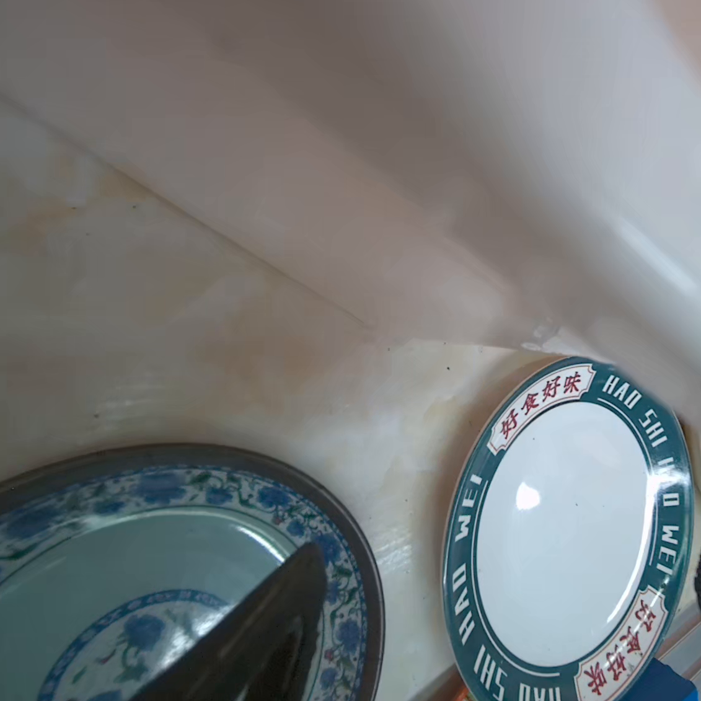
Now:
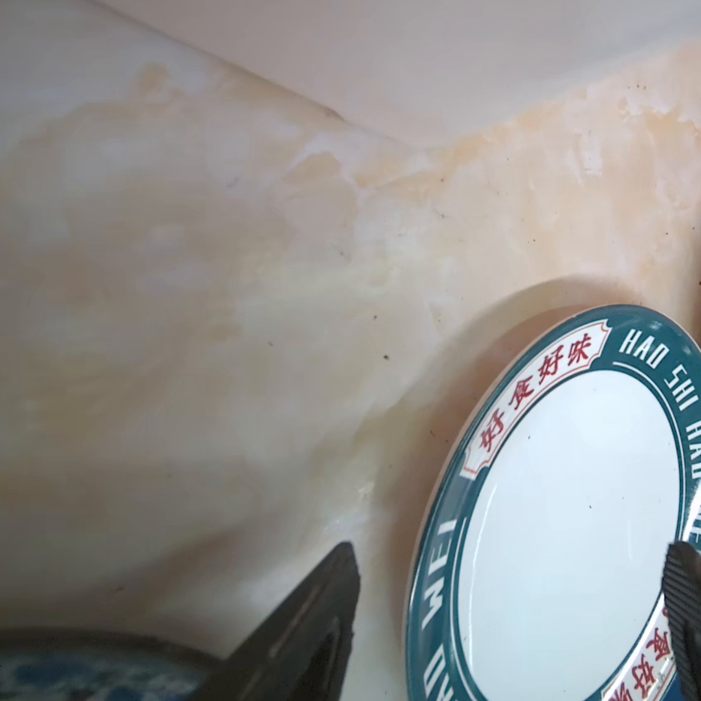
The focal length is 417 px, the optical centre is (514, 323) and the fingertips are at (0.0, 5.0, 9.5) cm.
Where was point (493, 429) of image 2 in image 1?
[510, 423]
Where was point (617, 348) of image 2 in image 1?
[600, 387]
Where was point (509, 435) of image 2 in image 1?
[520, 432]
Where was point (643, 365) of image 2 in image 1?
[621, 404]
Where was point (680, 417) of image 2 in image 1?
[653, 452]
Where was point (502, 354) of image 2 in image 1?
[516, 377]
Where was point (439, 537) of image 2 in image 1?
[470, 483]
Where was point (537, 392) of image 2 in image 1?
[541, 406]
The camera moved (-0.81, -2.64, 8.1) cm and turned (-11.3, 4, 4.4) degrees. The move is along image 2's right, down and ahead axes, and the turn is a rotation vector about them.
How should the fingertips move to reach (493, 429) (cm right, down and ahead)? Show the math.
Match in image 1: (510, 423)
Lens distortion: small
Corrected for the turn = (510, 423) rotated by (11.3, -4, -4.4) degrees = (486, 340)
Parallax in y = 340 - 429 = -89 px
Pixels from centre = 340 - 323 = 17 px
Depth = (focal length * move down - pixels from centre * move ahead) / parallax = (417 * (-2.64) - 17 * 8.1) / (-89) = (-1100.88 - 137.7) / (-89) = -1238.58 / (-89) = 13.9 cm
Right of the camera ≈ -0.7 cm
Down from the camera ≈ 3.3 cm
From the fingertips = (right, down, depth) - fingertips = (-0.7, 3.3, 13.9) - (0.0, 5.0, 9.5) = (-0.7, -1.7, 4.4) cm
Between the fingers? no
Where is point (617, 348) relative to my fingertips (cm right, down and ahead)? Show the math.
Match in image 1: (600, 387)
Lens distortion: small, but non-square pixels can throw off triangulation
Estimated depth ≈ 17.1 cm
Right of the camera = (x - centre x) * depth / focal length = (617 - 514) * 17.1 / 417 = 4.2 cm
Down from the camera = (y - centre y) * depth / focal length = (348 - 323) * 17.1 / 417 = 1.0 cm
From the fingertips = (right, down, depth) - fingertips = (4.2, 1.0, 17.1) - (0.0, 5.0, 9.5) = (4.2, -4.0, 7.6) cm
Between the fingers? no
